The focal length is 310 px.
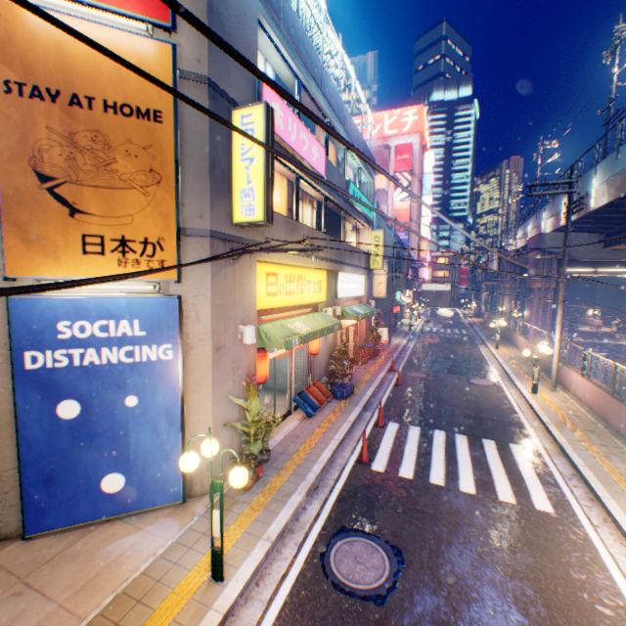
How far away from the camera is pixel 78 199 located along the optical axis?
5473 millimetres

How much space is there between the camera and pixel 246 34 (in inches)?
289

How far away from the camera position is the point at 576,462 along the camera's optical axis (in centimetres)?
855

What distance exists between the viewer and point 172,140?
5.94 meters

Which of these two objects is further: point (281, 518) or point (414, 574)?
point (281, 518)

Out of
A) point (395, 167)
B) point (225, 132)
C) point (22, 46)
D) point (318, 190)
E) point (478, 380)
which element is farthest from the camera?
point (395, 167)

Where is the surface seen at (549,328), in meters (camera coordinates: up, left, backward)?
(-1.29, -20.15, -26.70)

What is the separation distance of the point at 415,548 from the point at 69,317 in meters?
7.64

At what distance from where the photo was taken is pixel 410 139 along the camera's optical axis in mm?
50094

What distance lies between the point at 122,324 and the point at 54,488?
3215 millimetres

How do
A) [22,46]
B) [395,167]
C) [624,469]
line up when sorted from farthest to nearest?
1. [395,167]
2. [624,469]
3. [22,46]

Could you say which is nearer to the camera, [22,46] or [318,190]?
[22,46]

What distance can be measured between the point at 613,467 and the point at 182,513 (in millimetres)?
10859

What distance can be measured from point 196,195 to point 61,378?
13.9 ft

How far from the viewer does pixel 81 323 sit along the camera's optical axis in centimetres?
565

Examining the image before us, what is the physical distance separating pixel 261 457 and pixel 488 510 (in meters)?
5.26

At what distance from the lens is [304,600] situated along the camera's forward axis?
16.1 ft

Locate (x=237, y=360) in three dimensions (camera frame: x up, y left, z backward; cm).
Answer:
(-116, 185, -765)

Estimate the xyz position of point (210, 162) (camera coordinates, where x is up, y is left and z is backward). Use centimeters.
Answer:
(309, 211, -645)

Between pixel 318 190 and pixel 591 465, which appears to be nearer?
pixel 591 465

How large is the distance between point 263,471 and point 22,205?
7.30m

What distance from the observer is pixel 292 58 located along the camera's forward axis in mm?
9477

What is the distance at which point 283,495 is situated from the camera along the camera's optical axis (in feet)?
23.0
